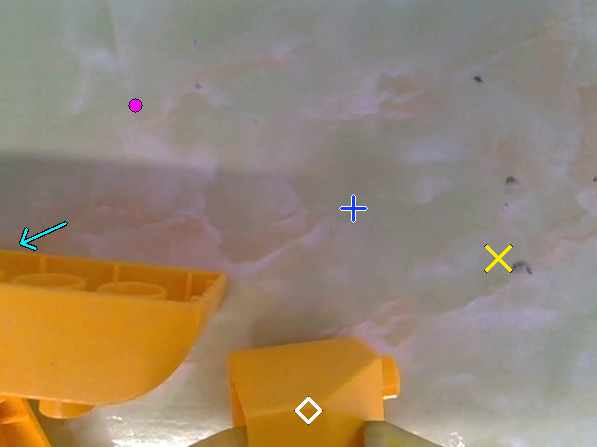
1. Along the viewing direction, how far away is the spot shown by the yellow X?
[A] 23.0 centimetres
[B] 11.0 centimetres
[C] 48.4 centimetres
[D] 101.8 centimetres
[B]
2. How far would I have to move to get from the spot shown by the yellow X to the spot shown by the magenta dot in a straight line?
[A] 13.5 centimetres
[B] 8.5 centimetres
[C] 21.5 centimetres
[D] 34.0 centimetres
[B]
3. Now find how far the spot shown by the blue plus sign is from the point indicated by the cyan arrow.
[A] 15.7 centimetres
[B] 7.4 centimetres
[B]
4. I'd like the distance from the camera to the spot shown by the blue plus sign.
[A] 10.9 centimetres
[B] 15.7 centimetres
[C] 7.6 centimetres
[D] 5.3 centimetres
[A]
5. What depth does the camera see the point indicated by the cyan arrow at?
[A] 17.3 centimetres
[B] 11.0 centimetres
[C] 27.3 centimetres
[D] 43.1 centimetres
[B]
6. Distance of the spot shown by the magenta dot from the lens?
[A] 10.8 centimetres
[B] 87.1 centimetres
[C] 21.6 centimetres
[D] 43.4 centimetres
[A]
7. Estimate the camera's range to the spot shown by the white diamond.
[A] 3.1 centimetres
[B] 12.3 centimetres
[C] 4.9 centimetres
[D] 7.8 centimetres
[D]
